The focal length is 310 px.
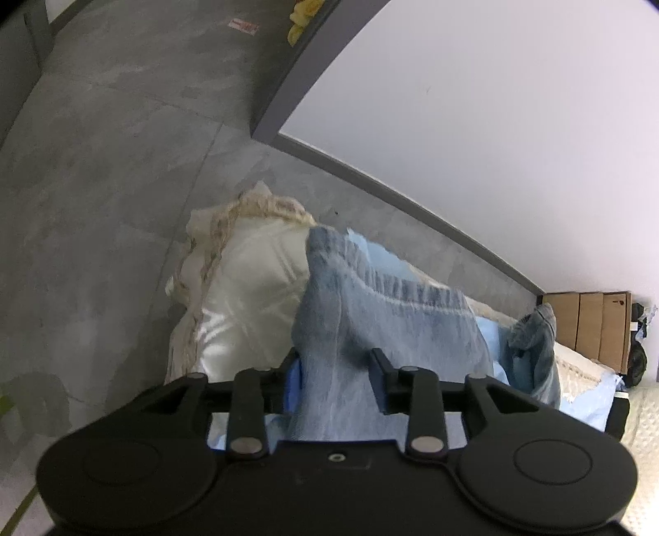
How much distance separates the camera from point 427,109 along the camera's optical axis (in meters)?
0.533

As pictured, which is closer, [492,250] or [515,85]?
[515,85]

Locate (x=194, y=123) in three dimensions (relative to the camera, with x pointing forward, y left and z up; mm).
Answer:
(676, 382, 418)

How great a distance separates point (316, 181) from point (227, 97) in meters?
0.367

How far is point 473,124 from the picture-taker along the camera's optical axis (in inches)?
20.81

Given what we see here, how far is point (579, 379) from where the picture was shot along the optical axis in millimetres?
536

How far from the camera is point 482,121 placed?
1.665 feet

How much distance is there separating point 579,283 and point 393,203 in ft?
3.237

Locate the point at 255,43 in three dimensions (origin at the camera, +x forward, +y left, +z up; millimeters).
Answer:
(759, 270, 785)

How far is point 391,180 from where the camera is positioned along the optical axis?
2.773 ft

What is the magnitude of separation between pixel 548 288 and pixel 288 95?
1456 mm

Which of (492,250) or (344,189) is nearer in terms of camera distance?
(344,189)

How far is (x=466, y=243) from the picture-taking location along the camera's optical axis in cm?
108.1

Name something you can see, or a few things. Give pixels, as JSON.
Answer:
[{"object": "cream pillow", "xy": [246, 288]}]

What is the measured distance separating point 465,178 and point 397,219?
286 millimetres

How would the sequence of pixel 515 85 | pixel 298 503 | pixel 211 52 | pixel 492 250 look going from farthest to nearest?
pixel 492 250 → pixel 211 52 → pixel 515 85 → pixel 298 503

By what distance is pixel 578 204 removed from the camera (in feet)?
2.016

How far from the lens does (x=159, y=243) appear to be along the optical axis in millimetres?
637
